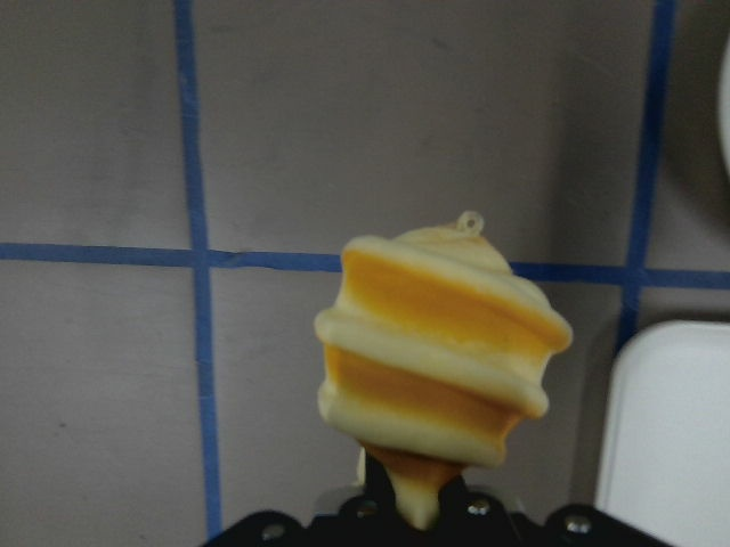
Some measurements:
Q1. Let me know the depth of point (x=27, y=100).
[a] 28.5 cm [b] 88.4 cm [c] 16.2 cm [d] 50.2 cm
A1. [a] 28.5 cm

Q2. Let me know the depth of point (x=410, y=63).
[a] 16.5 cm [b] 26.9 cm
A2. [b] 26.9 cm

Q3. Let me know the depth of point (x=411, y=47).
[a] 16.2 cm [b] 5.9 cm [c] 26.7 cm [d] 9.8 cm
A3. [c] 26.7 cm

